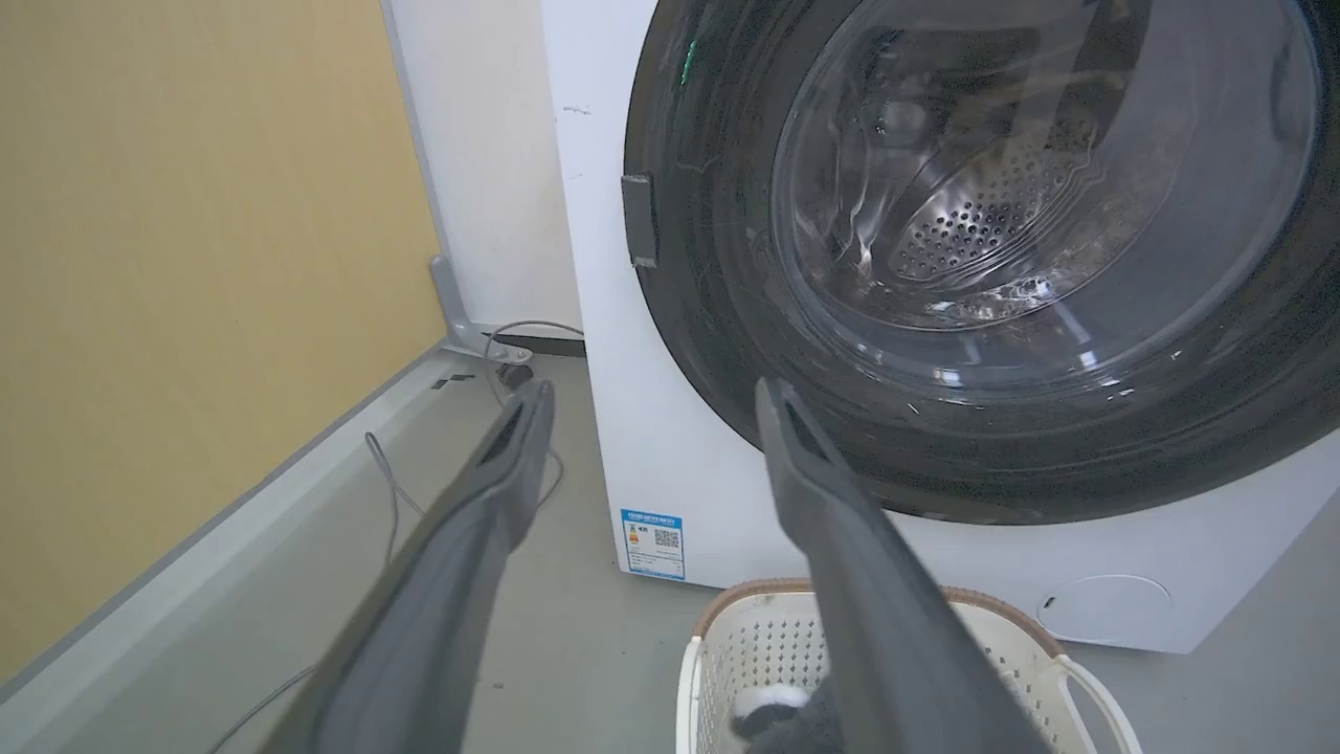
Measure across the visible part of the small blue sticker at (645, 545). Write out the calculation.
Physical size ≈ 6.8 cm
Edges: (625, 545), (682, 545)
Apparent size = 682 - 625 = 57 px
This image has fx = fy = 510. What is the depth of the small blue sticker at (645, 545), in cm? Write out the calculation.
Distance = focal length · physical size / apparent size = 510 · 6.8 / 57 = 60.8 cm
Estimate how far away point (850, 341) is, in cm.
41.7
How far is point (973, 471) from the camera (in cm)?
38.7
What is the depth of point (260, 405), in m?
0.737
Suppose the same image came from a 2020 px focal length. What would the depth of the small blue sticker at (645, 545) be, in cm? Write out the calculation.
Distance = focal length · physical size / apparent size = 2020 · 6.8 / 57 = 241.0 cm
